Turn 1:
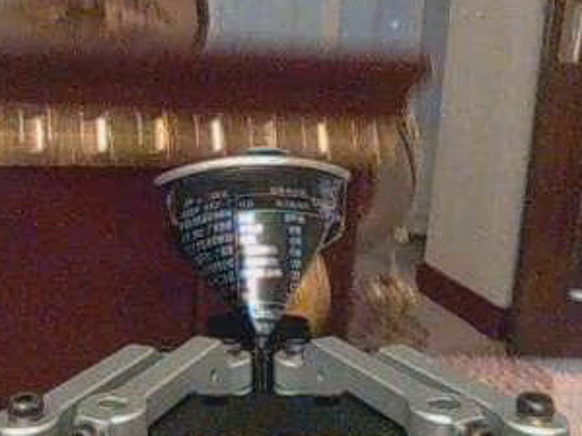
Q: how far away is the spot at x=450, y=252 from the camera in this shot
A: 2.40 m
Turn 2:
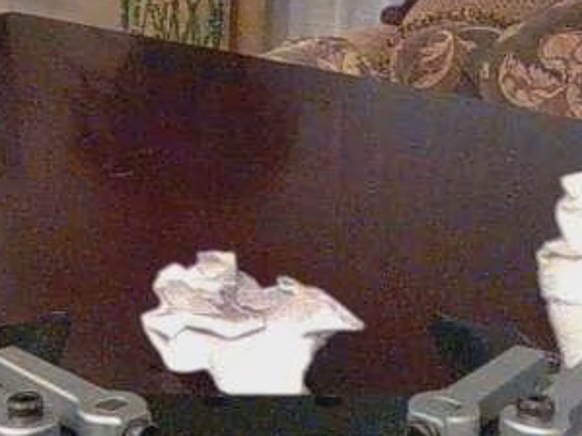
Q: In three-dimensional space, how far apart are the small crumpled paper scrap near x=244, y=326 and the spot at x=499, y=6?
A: 1.52 m
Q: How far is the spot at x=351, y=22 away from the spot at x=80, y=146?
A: 2.35 m
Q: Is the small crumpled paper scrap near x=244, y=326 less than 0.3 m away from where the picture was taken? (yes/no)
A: Yes
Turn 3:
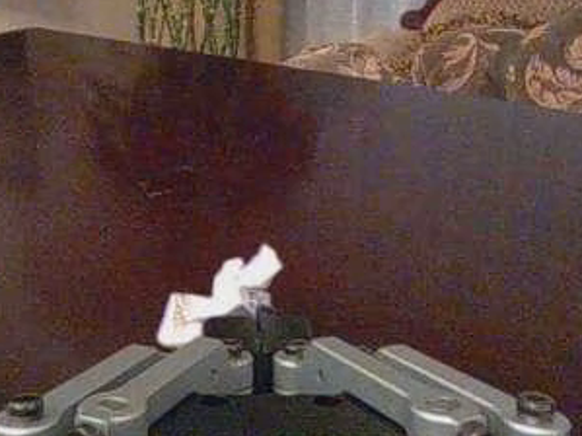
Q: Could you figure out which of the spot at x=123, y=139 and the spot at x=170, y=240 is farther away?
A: The spot at x=123, y=139
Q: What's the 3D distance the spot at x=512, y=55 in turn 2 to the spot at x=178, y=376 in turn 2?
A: 1.29 m
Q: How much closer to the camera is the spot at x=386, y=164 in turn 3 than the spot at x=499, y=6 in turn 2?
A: 1.20 m
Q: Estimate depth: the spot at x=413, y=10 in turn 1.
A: 2.84 m
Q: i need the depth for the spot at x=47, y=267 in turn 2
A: 0.28 m
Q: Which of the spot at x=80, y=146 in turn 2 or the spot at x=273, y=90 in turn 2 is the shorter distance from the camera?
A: The spot at x=80, y=146 in turn 2
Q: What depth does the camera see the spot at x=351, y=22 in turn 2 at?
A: 2.63 m
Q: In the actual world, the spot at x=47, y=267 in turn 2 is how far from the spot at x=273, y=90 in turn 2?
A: 0.27 m
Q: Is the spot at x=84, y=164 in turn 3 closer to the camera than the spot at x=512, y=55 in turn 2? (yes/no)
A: Yes
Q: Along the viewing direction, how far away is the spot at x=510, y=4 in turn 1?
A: 2.08 m
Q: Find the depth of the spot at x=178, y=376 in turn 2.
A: 0.23 m
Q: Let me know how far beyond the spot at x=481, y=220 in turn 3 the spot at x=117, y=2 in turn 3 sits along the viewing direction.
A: 2.60 m
